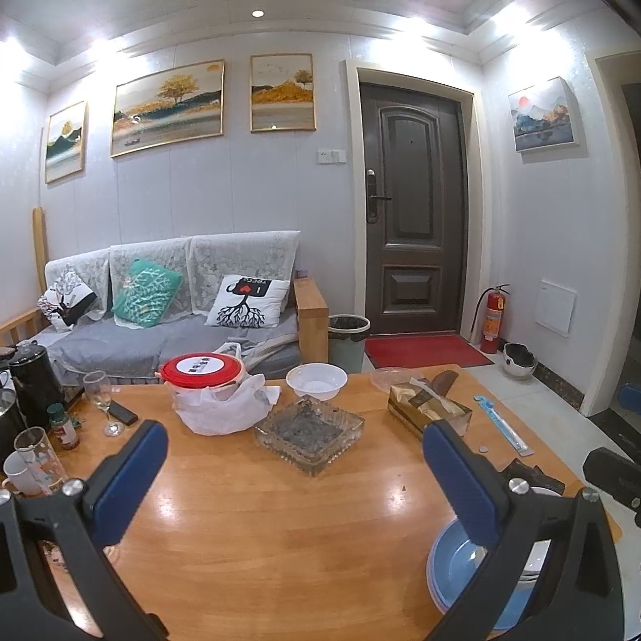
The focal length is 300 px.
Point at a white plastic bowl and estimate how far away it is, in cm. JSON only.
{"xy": [320, 381], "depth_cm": 75.7}
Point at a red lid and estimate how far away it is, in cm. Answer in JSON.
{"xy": [197, 370], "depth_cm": 59.5}
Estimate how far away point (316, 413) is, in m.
0.615
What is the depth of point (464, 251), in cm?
211.5
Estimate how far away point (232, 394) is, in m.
0.559
